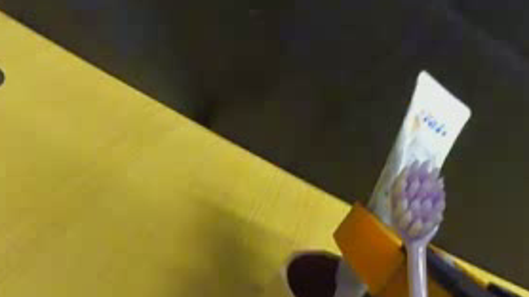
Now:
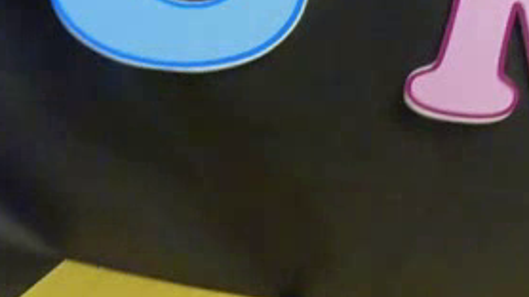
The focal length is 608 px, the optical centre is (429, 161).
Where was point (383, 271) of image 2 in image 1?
[321, 119]
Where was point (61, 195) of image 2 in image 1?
out of view
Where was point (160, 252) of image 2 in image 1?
[73, 14]
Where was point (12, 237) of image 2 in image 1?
out of view
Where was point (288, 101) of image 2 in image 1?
out of view
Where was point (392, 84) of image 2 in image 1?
out of view
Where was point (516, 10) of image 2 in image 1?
out of view
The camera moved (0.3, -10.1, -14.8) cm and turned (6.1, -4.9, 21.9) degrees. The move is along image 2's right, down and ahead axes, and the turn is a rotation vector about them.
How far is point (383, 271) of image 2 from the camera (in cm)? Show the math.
In image 1: (321, 119)
Lens distortion: too large to triangulate
Depth ≈ 70.3 cm
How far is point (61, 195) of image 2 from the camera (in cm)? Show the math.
In image 1: out of view, so can't triangulate
Depth ≈ 62.7 cm
